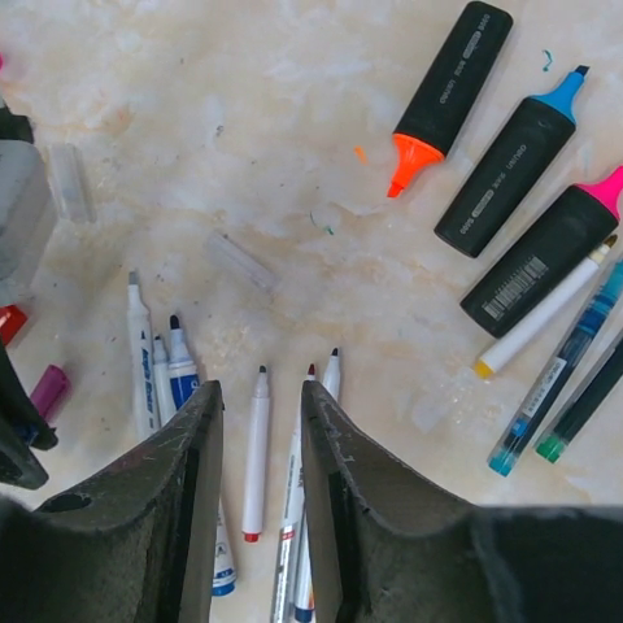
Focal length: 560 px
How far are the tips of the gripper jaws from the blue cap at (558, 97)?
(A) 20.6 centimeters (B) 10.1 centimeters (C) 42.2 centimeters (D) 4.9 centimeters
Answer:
A
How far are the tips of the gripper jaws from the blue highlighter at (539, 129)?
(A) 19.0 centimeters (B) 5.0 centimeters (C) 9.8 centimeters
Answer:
A
